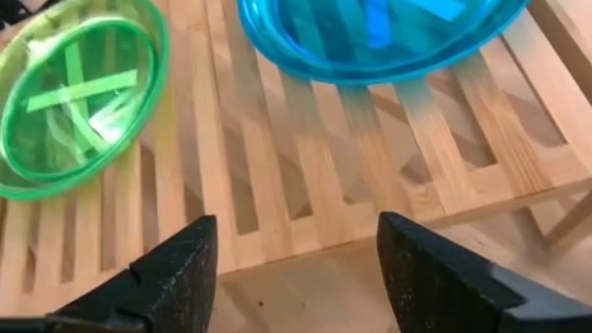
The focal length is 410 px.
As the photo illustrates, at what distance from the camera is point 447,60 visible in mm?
191

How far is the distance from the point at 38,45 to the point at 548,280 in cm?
41.4

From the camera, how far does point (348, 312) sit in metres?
0.335

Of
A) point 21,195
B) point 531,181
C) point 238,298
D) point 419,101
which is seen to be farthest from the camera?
point 238,298

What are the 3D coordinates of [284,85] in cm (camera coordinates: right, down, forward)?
(-0.7, -4.5, 22.8)

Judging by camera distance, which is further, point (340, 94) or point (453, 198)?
point (340, 94)

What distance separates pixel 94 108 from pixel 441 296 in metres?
0.247

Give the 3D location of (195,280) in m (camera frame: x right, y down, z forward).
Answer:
(-0.020, 0.022, 0.079)

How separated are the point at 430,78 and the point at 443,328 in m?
0.155

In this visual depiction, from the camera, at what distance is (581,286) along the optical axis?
302 mm

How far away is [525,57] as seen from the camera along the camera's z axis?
19.7 cm

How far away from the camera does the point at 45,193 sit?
0.222 metres

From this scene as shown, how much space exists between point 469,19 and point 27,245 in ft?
0.896

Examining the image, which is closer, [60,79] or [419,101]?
[419,101]

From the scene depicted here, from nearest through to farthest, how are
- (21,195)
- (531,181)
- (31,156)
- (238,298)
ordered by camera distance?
(531,181) < (21,195) < (31,156) < (238,298)

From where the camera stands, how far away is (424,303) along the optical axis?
83mm

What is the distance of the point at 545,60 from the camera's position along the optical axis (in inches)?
7.65

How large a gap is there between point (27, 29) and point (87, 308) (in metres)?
0.329

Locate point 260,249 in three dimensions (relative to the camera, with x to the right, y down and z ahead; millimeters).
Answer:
(-17, 39, 194)

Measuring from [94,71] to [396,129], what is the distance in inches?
8.07

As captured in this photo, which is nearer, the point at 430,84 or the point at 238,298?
the point at 430,84

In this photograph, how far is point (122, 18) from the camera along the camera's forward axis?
28.3 centimetres

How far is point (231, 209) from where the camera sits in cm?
20.8
